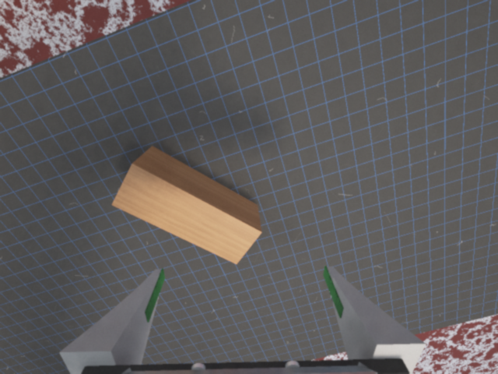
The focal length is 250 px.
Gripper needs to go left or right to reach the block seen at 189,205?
Left, that's it.
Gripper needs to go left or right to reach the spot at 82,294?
Left, that's it.
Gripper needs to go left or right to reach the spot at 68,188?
Left, that's it.
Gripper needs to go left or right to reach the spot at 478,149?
Right, that's it.
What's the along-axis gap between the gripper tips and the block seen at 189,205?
3.5 inches.
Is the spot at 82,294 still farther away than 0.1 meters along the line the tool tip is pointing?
Yes
